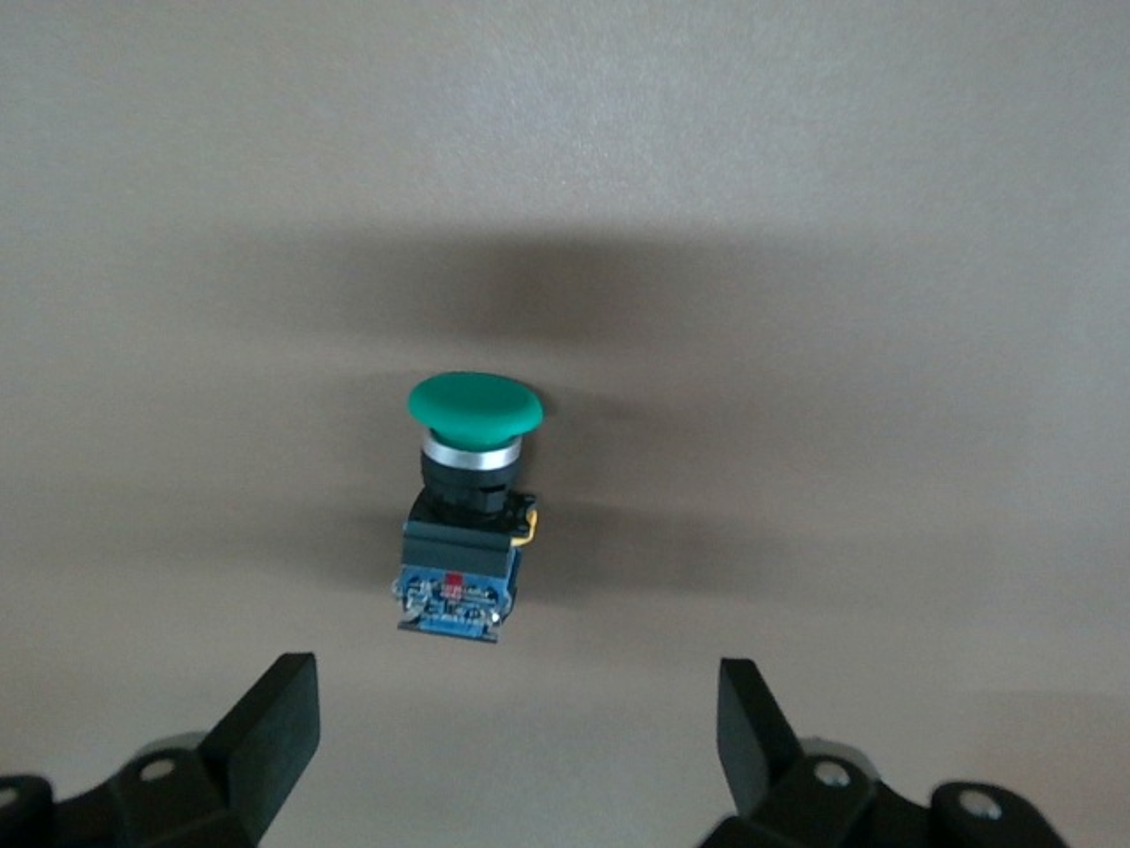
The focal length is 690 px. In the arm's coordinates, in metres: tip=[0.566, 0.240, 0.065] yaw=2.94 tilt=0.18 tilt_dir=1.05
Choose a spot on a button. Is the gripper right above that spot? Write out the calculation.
Button: at (463, 504)
Going straight down, the gripper lands at: (547, 542)
Gap right in the image: about -0.022 m
Gap up in the image: about 0.026 m
Image right, in the arm's axes = (cos(yaw), sin(yaw)) = (cos(2.94), sin(2.94)) = (-0.980, 0.200)
Image up, in the arm's axes = (-sin(yaw), cos(yaw)) = (-0.200, -0.980)
Move = gap right * image right + gap up * image up = -0.022 * (-0.980, 0.200) + 0.026 * (-0.200, -0.980) = (0.016, -0.030) m
New position = tip + move = (0.566, 0.240) + (0.016, -0.030) = (0.582, 0.210) m
Length of the move = sqrt(0.016^2 + (-0.030)^2) = 0.034 m
Lined up (within 0.02 m)? 0.034 >= 0.02, so no
